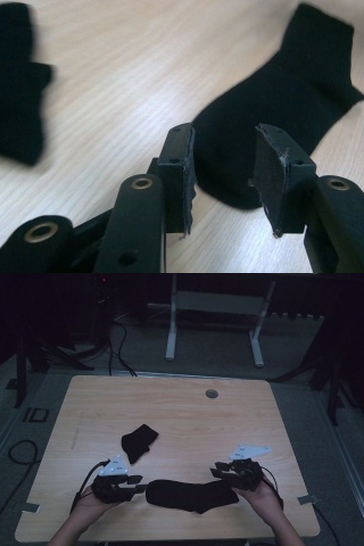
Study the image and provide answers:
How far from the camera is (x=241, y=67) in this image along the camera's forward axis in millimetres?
218

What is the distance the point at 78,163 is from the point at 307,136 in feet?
0.537

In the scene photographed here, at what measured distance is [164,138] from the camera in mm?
170

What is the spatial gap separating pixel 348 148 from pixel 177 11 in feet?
0.664

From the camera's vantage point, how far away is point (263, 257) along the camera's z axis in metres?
0.137

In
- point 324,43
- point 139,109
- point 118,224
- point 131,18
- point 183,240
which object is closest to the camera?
point 118,224

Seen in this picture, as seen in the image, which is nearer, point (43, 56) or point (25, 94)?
point (25, 94)

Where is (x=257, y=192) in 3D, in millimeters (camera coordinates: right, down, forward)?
(48, 36, 153)

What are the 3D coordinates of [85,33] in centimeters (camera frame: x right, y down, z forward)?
(-8.0, -8.7, 21.3)

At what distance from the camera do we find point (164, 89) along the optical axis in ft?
0.630

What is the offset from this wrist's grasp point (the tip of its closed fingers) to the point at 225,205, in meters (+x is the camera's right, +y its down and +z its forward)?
(0.008, 0.036, 0.039)

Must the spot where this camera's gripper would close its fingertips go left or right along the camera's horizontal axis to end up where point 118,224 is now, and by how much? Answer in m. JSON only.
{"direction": "left", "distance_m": 0.034}

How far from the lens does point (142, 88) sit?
190 millimetres

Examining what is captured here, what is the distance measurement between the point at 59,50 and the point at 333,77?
0.243m

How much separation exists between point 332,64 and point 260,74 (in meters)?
0.087

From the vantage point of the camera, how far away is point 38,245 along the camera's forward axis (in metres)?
0.055

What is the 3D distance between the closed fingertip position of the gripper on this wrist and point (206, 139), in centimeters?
6.0

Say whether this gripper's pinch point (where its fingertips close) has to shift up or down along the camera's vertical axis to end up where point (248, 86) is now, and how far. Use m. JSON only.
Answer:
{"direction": "up", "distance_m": 0.048}

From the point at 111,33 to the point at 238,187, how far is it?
0.167 m

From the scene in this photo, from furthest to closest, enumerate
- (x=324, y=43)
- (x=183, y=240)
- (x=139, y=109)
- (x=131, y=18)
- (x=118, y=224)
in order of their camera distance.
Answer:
(x=324, y=43), (x=131, y=18), (x=139, y=109), (x=183, y=240), (x=118, y=224)

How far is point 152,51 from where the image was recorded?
21.2 cm

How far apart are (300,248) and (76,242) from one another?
13.1 cm

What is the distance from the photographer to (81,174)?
150mm

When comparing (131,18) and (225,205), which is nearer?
(225,205)

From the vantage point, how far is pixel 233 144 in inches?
6.79

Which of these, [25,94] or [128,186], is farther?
[25,94]

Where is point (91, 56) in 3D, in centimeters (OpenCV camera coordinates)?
(-7.1, -6.3, 20.0)
